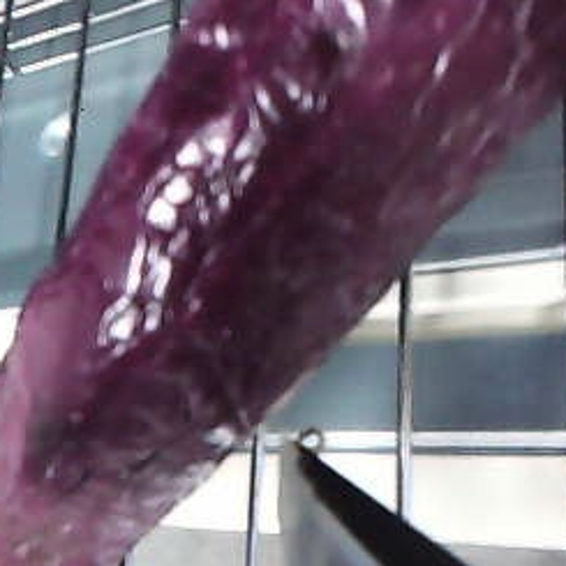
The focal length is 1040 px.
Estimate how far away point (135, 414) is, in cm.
13.1
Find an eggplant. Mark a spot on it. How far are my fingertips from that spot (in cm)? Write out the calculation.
Where the fingertips would meet: at (135, 471), depth ≈ 13.4 cm
Eggplant: at (349, 114), depth ≈ 11.1 cm
Ahead = object depth - fingertip depth = 11.1 - 13.4 = -2.3 cm
Right of the fingertips ≈ 2.3 cm
Down from the fingertips ≈ -4.3 cm
Distance = sqrt(ahead^2 + right^2 + down^2) = sqrt((-2.3)^2 + 2.3^2 + (-4.3)^2) = 5.4 cm
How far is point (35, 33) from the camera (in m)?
0.32
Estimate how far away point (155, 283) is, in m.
0.12
